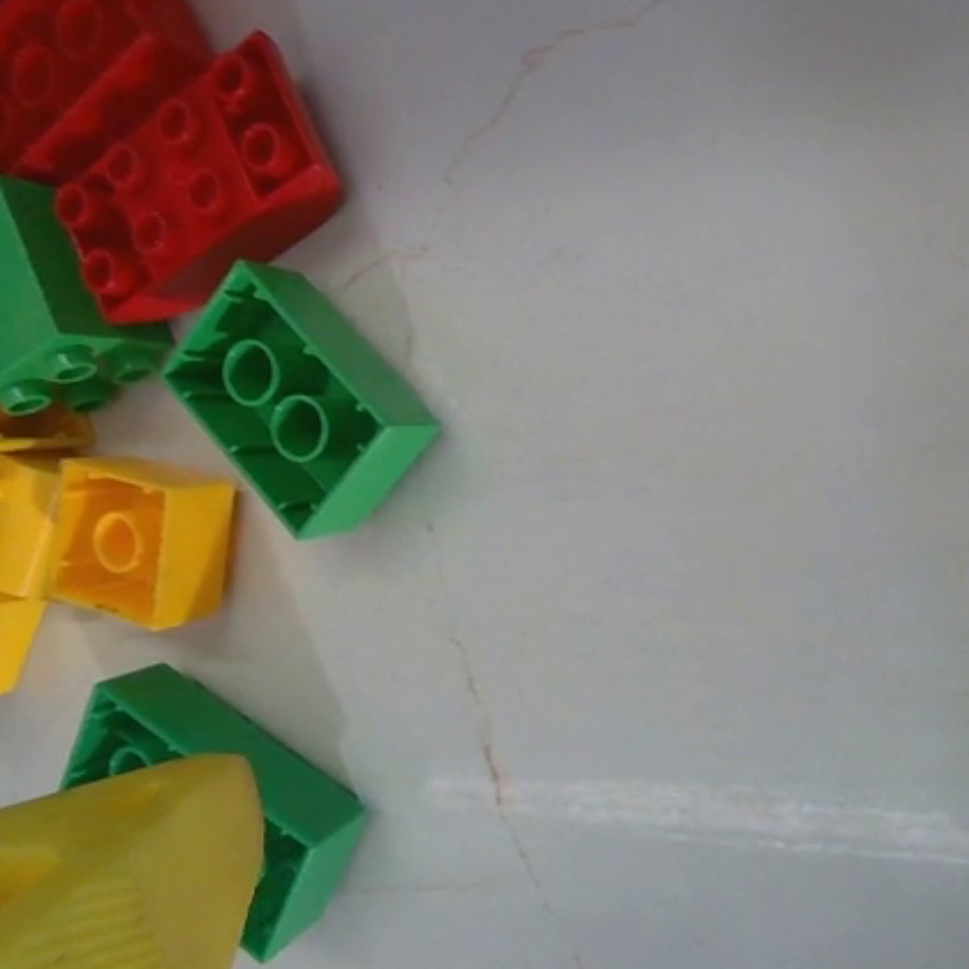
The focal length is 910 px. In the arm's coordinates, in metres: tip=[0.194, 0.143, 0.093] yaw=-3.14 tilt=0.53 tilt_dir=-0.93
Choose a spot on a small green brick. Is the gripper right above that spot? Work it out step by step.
Small green brick: pixel (31, 341)
Spot straight below the gripper: (763, 638)
Gap right in the picture ≈ -0.147 m
Gap up in the picture ≈ 0.057 m
Picture right, in the arm's axes = (cos(yaw), sin(yaw)) = (cos(-3.14), sin(-3.14)) = (-1.000, -0.002)
Picture up, in the arm's axes = (-sin(yaw), cos(yaw)) = (0.002, -1.000)
Move = gap right * picture right + gap up * picture up = -0.147 * (-1.000, -0.002) + 0.057 * (0.002, -1.000) = (0.147, -0.057) m
Goal = tip + move = (0.194, 0.143) + (0.147, -0.057) = (0.341, 0.086) m
Length of the move = sqrt(0.147^2 + (-0.057)^2) = 0.158 m
Lined up (within 0.02 m)? 0.158 >= 0.02, so no
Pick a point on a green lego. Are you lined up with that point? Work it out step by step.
Green lego: pixel (320, 422)
Spot straight below the gripper: (763, 638)
Gap right in the picture ≈ -0.088 m
Gap up in the picture ≈ 0.040 m
Picture right, in the arm's axes = (cos(yaw), sin(yaw)) = (cos(-3.14), sin(-3.14)) = (-1.000, -0.002)
Picture up, in the arm's axes = (-sin(yaw), cos(yaw)) = (0.002, -1.000)
Move = gap right * picture right + gap up * picture up = -0.088 * (-1.000, -0.002) + 0.040 * (0.002, -1.000) = (0.088, -0.040) m
Goal = tip + move = (0.194, 0.143) + (0.088, -0.040) = (0.282, 0.103) m
Length of the move = sqrt(0.088^2 + (-0.040)^2) = 0.097 m
Lined up (within 0.02 m)? 0.097 >= 0.02, so no
